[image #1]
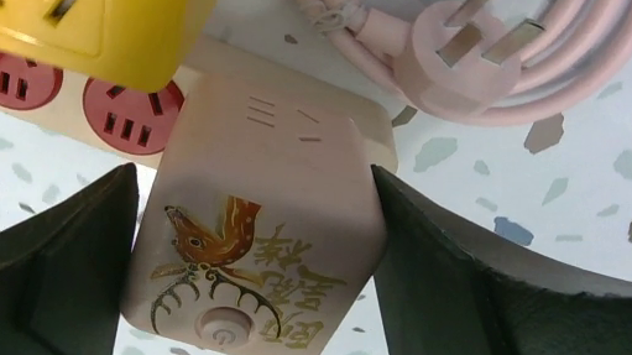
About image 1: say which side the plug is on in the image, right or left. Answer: right
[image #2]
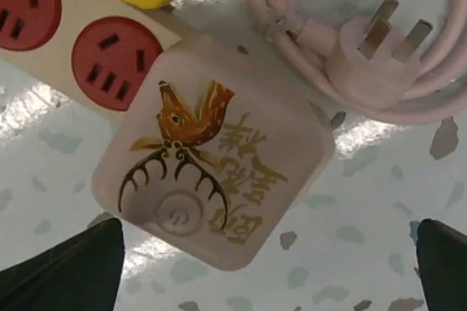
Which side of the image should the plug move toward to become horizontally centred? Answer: left
